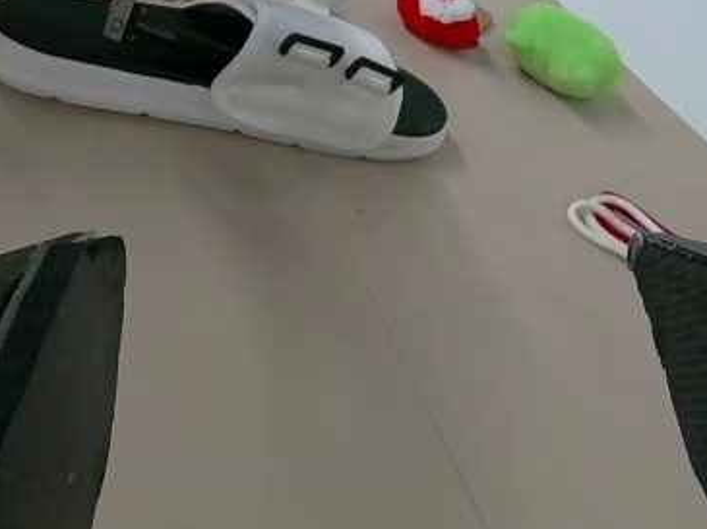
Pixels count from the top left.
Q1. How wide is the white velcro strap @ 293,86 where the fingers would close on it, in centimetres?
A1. 6.9 cm

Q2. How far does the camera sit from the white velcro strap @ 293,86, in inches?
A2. 15.7 in

